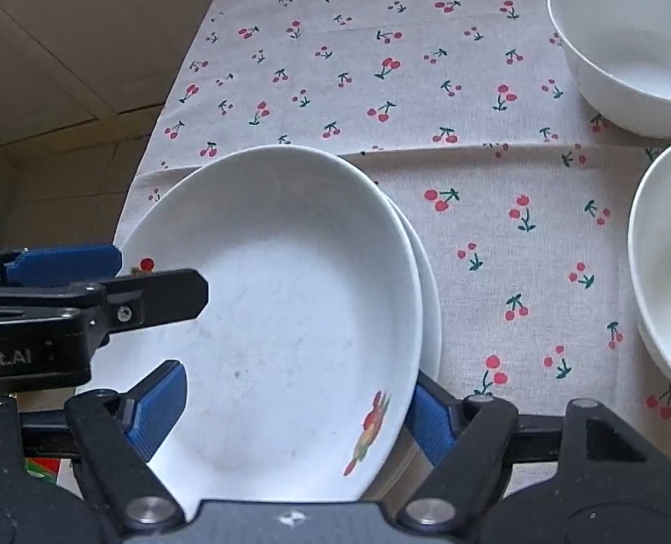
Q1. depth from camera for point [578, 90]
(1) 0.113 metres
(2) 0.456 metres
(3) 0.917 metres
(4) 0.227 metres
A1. (4)

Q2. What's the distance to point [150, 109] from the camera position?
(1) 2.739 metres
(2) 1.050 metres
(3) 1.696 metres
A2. (2)

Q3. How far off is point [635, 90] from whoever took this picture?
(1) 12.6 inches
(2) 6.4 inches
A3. (2)

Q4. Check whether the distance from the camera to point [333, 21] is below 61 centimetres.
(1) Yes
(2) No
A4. (1)

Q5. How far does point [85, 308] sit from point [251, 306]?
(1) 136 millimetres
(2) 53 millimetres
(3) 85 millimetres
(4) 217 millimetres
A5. (3)

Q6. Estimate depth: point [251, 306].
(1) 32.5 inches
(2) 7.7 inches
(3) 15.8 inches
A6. (2)

